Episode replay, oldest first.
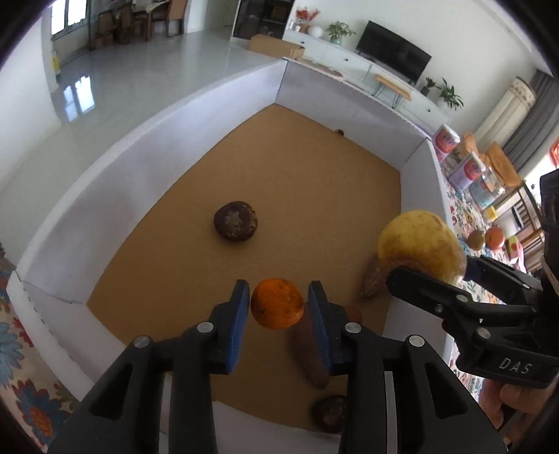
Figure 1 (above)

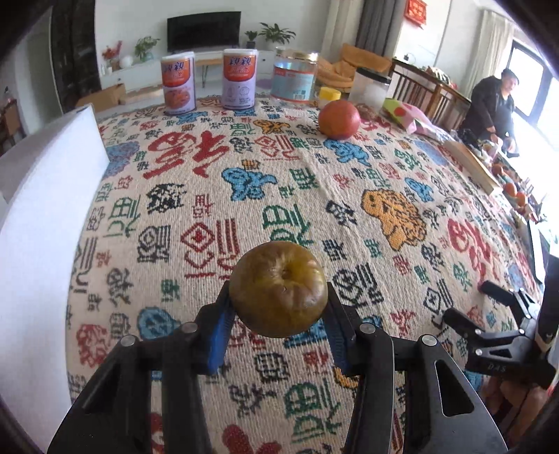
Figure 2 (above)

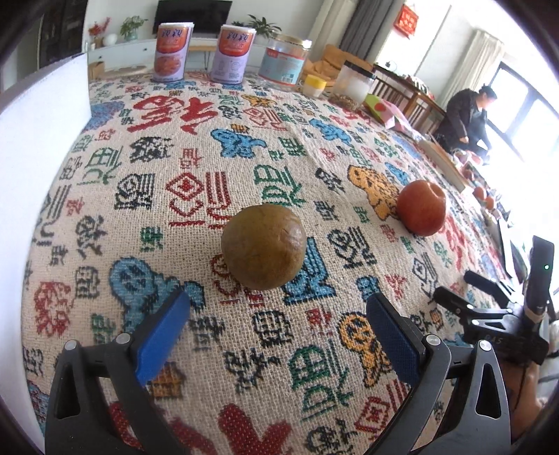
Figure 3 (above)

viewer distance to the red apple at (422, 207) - 0.19 metres
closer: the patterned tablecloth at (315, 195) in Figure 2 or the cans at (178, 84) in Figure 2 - the patterned tablecloth
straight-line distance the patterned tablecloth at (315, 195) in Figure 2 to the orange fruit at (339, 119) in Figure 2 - 0.14 metres
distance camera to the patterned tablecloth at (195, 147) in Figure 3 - 0.19 metres
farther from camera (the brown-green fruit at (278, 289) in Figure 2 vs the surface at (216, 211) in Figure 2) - the surface at (216, 211) in Figure 2
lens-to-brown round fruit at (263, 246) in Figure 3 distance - 0.10 metres
